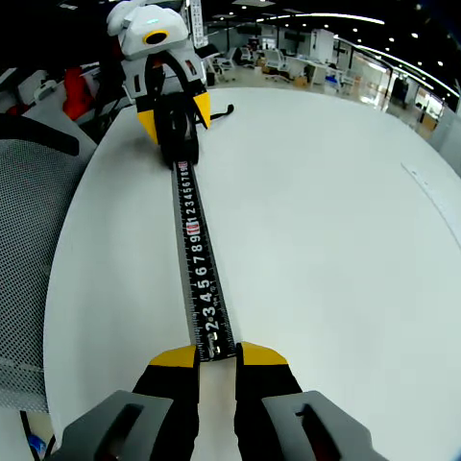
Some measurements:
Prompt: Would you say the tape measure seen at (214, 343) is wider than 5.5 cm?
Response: nope

